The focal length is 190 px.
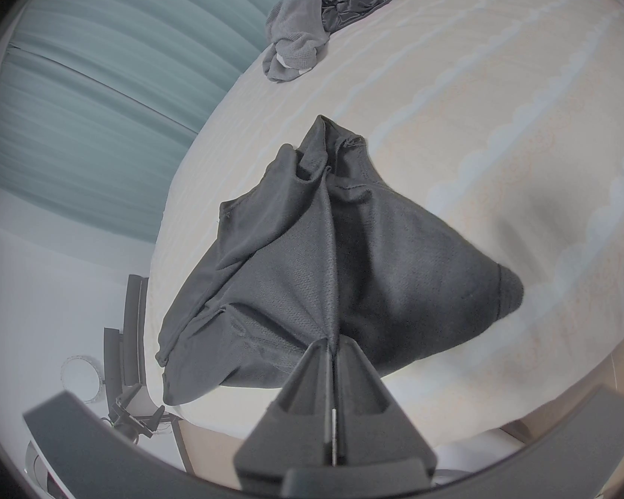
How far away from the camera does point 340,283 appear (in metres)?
0.11

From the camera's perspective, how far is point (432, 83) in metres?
0.11

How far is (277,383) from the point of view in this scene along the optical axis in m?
0.14

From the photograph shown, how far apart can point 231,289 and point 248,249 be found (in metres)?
0.05

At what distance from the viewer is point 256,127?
31.5 centimetres

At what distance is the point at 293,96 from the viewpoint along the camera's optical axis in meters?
0.26

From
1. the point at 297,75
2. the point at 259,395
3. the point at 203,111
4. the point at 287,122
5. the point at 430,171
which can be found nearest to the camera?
the point at 430,171

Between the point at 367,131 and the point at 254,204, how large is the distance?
0.13 m

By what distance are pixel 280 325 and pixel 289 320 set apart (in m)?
0.01

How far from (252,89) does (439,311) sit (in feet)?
2.29

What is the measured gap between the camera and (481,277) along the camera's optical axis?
0.07 meters

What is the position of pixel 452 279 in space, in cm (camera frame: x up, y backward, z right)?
(-1.5, -7.9, 6.8)

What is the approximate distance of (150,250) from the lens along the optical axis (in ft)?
6.70

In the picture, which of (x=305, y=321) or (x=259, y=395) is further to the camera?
(x=259, y=395)

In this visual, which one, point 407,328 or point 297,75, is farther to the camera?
point 297,75

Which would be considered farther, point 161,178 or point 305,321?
point 161,178

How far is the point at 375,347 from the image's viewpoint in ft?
0.31

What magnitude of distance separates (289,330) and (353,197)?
0.337 feet

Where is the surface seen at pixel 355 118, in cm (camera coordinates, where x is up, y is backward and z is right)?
(12.5, -15.8, 4.0)

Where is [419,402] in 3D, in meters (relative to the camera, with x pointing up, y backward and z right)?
(-0.086, -0.081, 0.058)

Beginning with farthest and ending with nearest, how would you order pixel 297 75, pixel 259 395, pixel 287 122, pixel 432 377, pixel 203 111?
pixel 203 111 > pixel 297 75 > pixel 287 122 > pixel 259 395 > pixel 432 377

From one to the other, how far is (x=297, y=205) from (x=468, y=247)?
0.377 ft

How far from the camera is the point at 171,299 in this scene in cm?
42.2
